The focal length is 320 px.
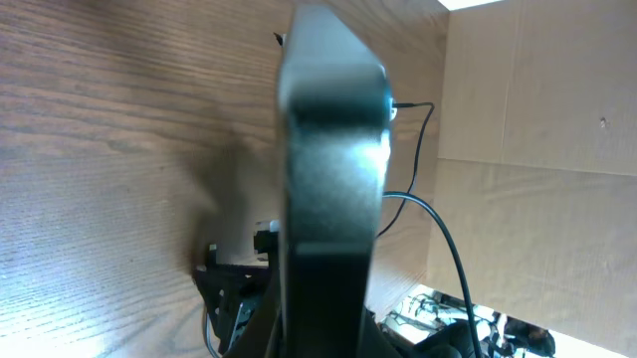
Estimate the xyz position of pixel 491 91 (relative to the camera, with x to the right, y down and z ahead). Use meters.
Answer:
(0.441, -0.227, 0.832)

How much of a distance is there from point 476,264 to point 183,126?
2.820ft

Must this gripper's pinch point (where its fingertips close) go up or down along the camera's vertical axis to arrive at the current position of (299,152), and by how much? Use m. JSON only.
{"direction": "up", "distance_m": 0.038}

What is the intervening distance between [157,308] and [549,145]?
2.826 feet

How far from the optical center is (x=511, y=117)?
2.651ft

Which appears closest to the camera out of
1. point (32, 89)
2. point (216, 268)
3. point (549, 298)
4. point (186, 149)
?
point (32, 89)

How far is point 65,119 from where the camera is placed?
26.8 cm

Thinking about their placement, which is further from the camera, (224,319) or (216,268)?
(216,268)

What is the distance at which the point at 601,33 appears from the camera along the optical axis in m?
0.681

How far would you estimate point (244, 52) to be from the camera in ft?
1.294

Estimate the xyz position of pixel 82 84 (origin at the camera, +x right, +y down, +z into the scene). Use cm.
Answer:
(-20.4, -8.2, 27.4)

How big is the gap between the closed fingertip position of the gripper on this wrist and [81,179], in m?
0.285

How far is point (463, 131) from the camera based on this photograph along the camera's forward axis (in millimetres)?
888

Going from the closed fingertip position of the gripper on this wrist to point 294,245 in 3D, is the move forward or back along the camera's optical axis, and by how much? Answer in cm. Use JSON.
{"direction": "back", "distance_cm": 3.9}

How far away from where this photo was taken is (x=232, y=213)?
1.356ft

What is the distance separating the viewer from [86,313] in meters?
0.300

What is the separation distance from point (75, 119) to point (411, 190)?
720 millimetres

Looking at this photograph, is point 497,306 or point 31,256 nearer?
point 31,256

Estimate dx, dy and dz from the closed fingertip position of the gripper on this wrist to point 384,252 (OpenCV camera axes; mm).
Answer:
(154, 140, 681)

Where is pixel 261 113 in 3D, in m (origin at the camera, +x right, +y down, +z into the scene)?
(-0.079, -0.087, 0.428)

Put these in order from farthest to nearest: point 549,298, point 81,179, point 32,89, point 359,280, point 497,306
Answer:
point 497,306
point 549,298
point 81,179
point 32,89
point 359,280

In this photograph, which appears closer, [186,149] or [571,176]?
[186,149]

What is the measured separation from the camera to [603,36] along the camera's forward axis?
0.679 meters

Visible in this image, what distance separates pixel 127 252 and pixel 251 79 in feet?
0.794

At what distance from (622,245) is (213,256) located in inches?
33.25

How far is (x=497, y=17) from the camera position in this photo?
80.4 centimetres

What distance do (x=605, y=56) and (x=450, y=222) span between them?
51.8cm
